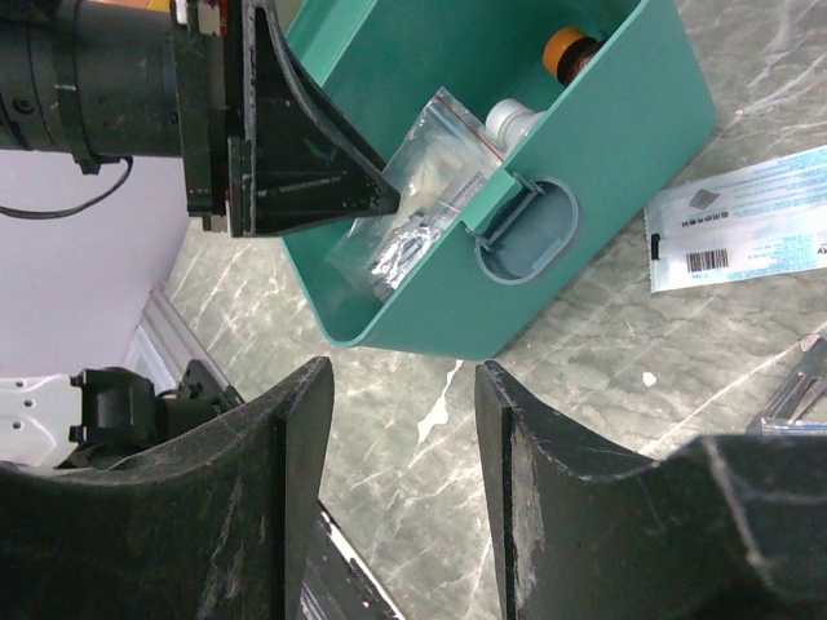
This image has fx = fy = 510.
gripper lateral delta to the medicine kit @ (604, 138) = Right 82 mm.
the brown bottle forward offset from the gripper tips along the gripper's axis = 222 mm.
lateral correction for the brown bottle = Right.
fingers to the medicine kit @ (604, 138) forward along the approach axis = 115 mm.
